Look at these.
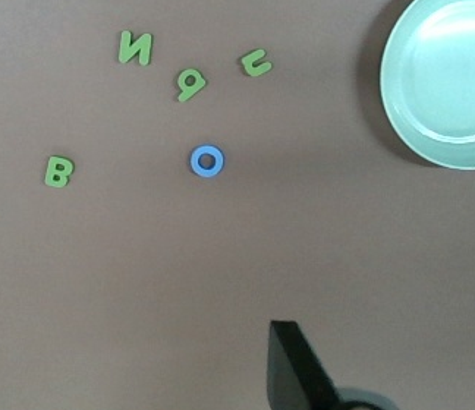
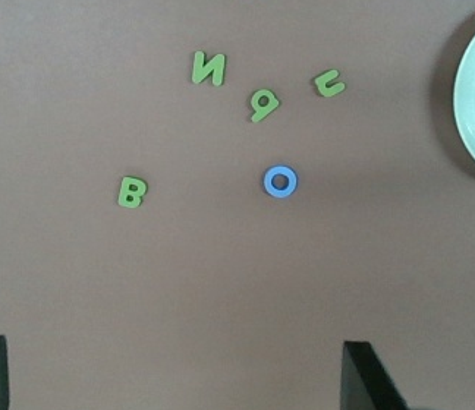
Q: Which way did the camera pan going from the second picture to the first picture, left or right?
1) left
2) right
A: 2)
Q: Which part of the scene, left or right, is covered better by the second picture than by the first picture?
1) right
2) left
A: 2)
